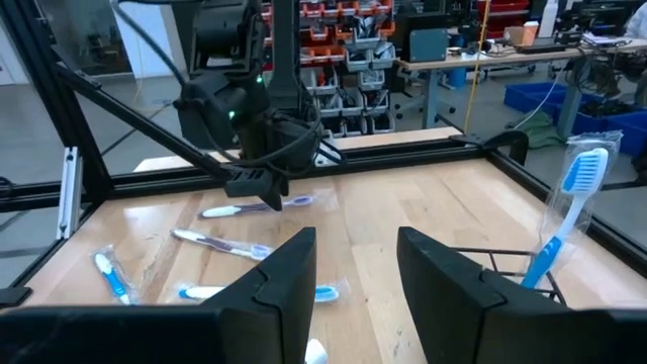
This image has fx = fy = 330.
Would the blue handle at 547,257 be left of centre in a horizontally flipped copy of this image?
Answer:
yes
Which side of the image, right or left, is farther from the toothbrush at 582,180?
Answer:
left
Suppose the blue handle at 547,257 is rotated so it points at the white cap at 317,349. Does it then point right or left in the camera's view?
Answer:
left
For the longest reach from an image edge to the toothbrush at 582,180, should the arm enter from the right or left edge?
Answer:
left
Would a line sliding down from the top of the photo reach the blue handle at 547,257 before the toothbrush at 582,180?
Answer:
no
